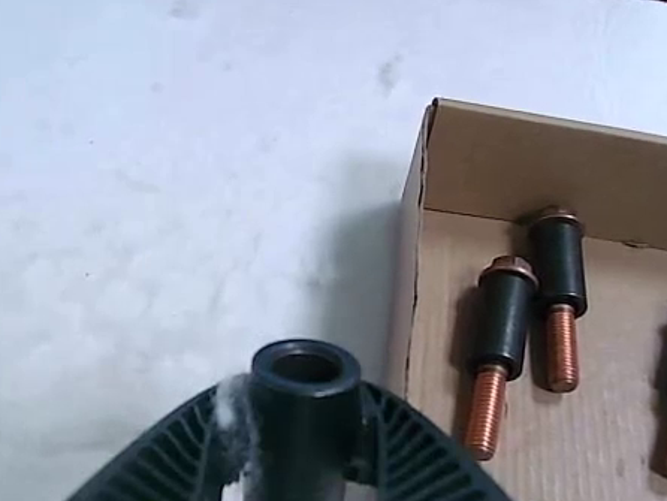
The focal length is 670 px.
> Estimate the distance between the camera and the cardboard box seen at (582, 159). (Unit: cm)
Roughly 24.3 cm
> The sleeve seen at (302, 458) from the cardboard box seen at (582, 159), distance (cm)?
Roughly 17.2 cm
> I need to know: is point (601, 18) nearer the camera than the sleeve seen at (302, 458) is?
No
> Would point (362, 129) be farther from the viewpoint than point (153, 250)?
Yes
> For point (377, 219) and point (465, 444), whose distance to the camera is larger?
Point (377, 219)
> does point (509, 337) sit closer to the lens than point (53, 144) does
Yes
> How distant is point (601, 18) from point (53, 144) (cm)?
Roughly 32.6 cm
